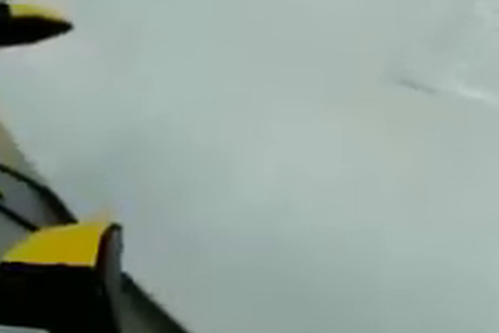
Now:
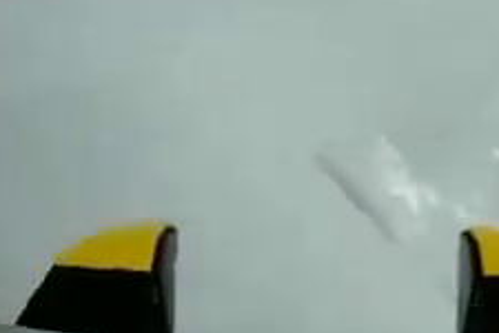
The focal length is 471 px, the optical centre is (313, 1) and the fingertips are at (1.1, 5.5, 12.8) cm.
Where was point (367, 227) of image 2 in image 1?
[437, 101]
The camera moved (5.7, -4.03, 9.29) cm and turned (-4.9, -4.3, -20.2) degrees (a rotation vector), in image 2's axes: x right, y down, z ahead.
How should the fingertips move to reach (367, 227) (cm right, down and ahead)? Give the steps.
Match in image 1: (437, 101)
Lens distortion: too large to triangulate
Depth by eye ≈ 21.0 cm
Right of the camera ≈ 2.6 cm
Down from the camera ≈ 11.0 cm
Offset = (right, down, depth) − fingertips = (2.6, 11.0, 21.0) − (1.1, 5.5, 12.8) = (1.5, 5.5, 8.2) cm
Would closing now pinch that exact spot? no
